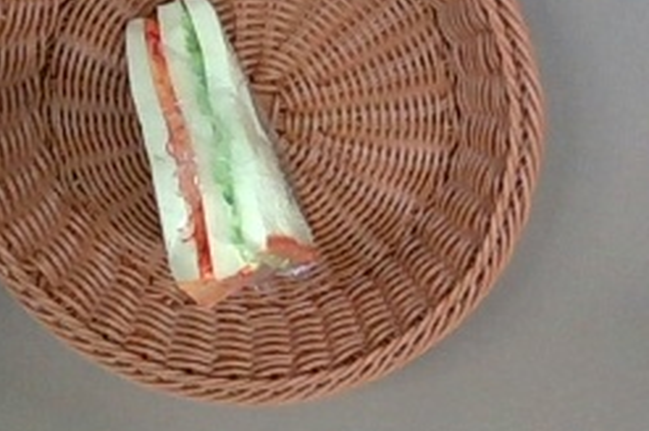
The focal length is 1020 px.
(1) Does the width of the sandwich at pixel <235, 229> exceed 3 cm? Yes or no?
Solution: Yes.
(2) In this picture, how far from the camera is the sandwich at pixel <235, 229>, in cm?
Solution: It's roughly 43.7 cm from the lens.
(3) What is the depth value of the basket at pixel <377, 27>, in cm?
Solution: Its depth is about 51.9 cm.
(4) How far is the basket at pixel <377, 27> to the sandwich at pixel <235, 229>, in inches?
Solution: It's about 5.5 in.
